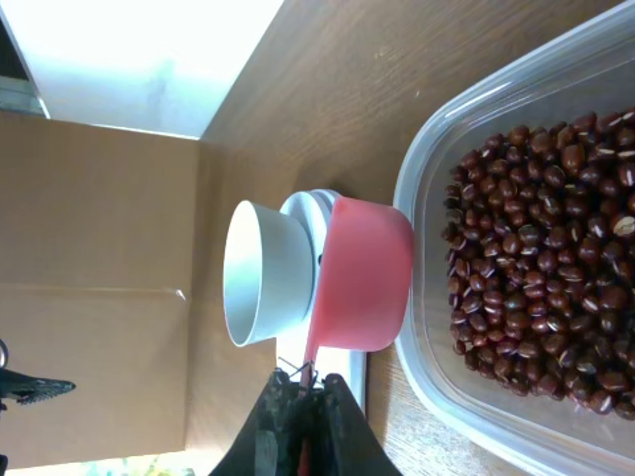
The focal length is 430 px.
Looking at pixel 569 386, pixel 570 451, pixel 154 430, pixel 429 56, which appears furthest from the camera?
pixel 154 430

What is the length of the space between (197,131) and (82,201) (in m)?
0.334

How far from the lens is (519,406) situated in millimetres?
142

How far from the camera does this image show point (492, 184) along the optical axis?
16.0cm

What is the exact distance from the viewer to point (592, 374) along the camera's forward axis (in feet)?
0.431

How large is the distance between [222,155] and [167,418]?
0.699 metres

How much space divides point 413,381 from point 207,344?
0.808 m

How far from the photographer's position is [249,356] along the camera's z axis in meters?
0.614

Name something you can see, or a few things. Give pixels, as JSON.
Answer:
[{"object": "clear tub", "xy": [422, 198]}, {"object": "smooth pink plastic scoop", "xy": [367, 291]}]

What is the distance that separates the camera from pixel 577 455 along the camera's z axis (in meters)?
0.108

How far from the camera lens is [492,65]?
0.770ft

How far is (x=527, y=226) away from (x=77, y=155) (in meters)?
1.147

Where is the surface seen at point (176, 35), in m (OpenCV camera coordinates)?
(-0.229, -0.330, 0.691)

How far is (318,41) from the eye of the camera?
0.463 m

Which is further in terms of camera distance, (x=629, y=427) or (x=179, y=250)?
(x=179, y=250)

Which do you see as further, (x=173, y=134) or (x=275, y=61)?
(x=173, y=134)

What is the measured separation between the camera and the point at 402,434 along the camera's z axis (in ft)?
0.932

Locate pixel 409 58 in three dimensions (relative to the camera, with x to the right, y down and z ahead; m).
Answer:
(0.066, -0.128, 0.306)
